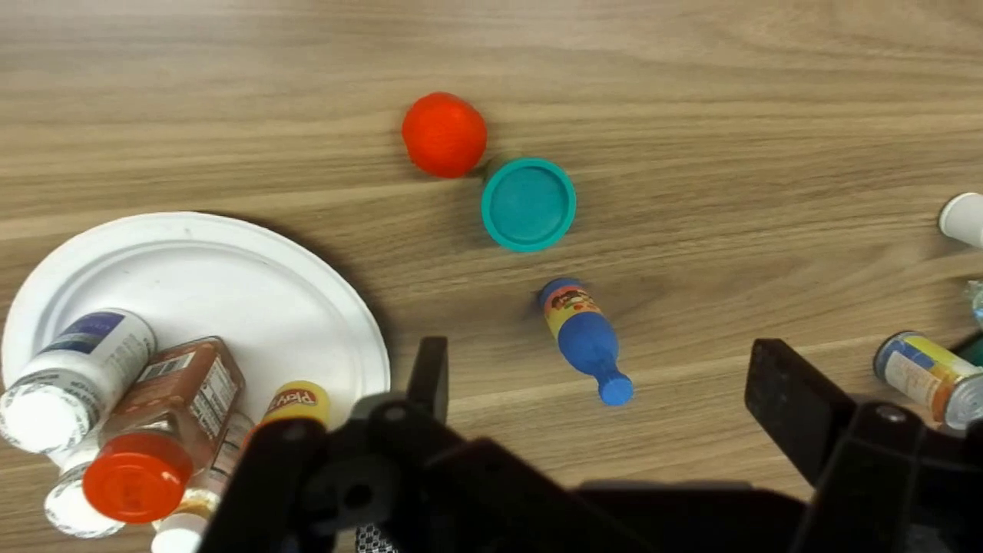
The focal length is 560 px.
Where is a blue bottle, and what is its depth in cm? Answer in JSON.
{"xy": [584, 335], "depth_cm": 31.3}
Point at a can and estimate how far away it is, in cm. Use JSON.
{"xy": [928, 379], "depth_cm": 38.7}
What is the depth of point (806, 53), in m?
0.339
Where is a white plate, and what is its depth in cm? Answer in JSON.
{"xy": [253, 277], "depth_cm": 34.1}
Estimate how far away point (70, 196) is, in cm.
31.1
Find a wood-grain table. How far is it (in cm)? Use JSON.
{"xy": [438, 287], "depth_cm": 36.6}
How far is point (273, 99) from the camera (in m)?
0.308
